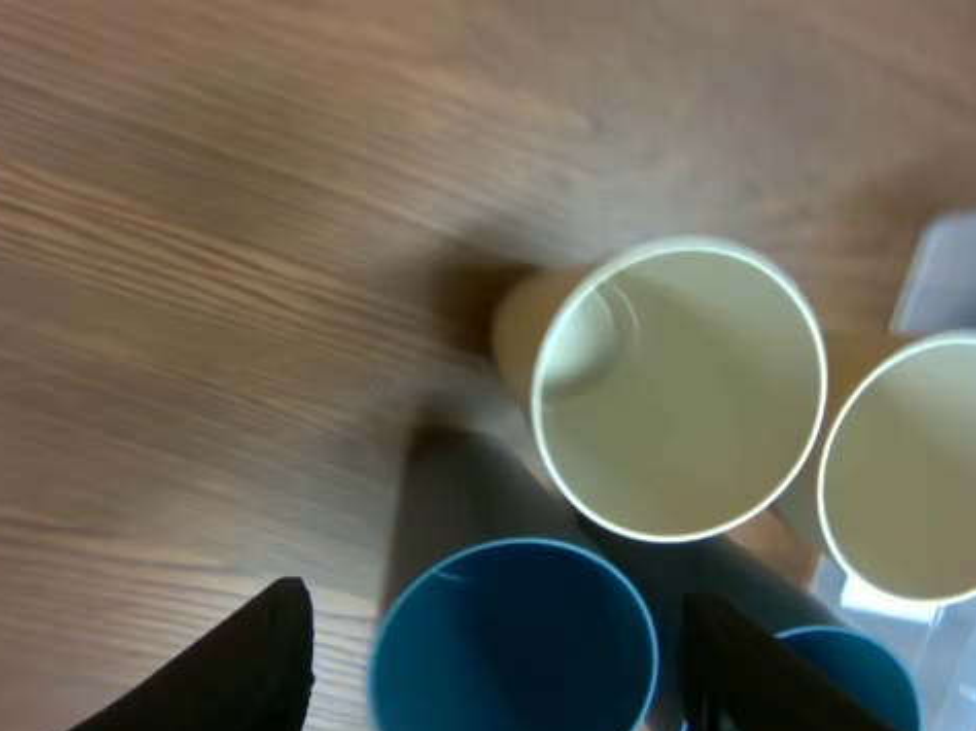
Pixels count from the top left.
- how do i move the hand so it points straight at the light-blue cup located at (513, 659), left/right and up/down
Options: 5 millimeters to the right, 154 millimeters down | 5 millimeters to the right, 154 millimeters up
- 5 millimeters to the right, 154 millimeters down
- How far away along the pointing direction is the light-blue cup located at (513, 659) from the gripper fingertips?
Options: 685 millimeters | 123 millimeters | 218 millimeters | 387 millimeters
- 123 millimeters
